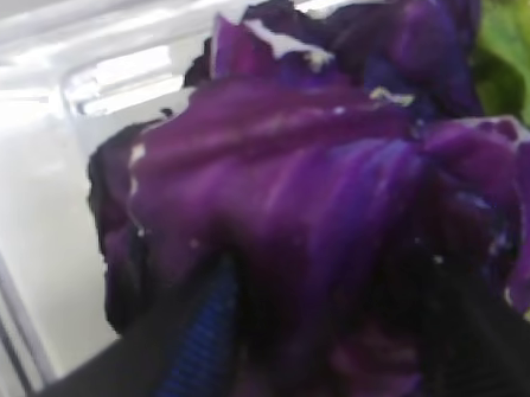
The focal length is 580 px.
[request] whats the distance to the cabbage @ 336,212 from the gripper fingers
A: 0.025 meters
B: 0.055 meters
[reply] A
